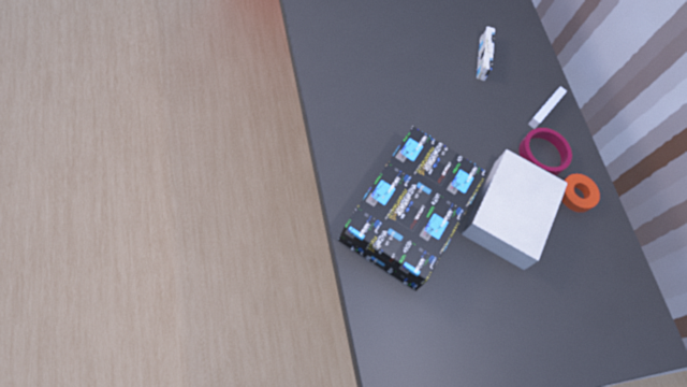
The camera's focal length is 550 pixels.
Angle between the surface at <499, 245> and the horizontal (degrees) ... 89
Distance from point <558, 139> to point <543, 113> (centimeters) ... 6
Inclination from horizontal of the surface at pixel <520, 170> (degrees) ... 0
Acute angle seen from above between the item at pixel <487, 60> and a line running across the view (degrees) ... 79
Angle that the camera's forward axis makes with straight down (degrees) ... 28
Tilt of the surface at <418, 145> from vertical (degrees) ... 90
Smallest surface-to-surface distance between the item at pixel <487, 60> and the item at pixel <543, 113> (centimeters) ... 12
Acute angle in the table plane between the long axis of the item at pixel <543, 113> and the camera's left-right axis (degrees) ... 49
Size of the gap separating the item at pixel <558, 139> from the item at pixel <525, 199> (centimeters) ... 2
